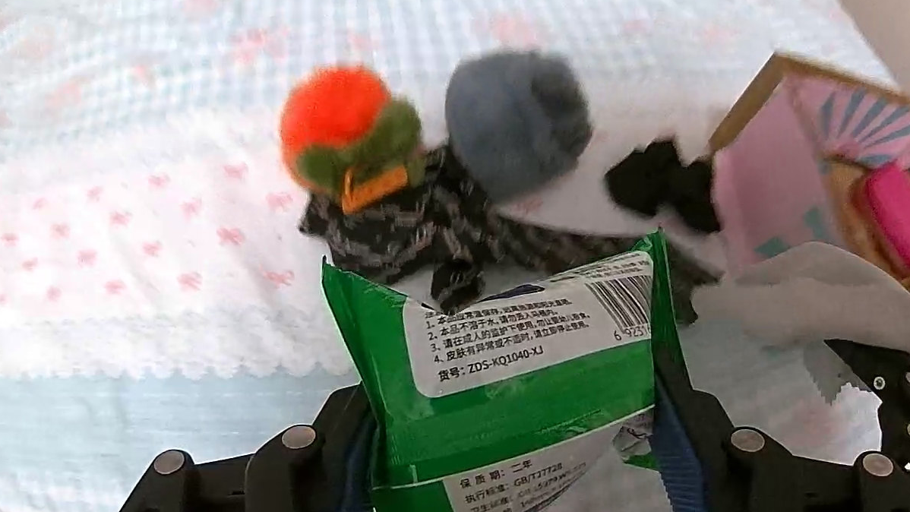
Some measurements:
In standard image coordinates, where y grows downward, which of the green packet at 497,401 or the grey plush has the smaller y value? The grey plush
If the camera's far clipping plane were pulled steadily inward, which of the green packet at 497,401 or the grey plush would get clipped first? The grey plush
